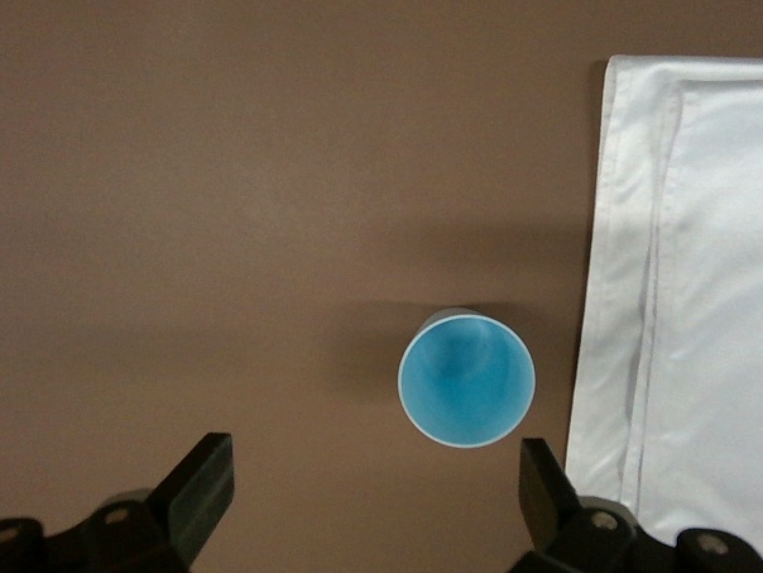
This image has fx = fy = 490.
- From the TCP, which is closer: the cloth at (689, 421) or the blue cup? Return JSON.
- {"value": "blue cup"}
